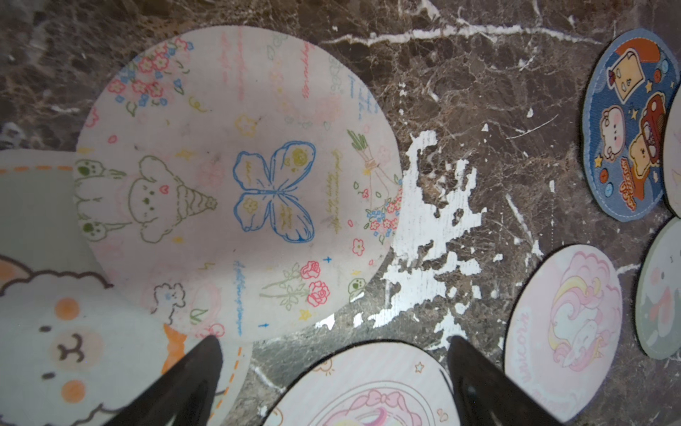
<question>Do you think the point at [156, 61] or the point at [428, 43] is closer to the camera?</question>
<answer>The point at [156, 61] is nearer.</answer>
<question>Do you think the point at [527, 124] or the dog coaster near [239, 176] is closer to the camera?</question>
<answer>The dog coaster near [239, 176] is nearer.</answer>
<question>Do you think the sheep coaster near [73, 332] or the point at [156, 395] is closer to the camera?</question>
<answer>The point at [156, 395] is nearer.</answer>
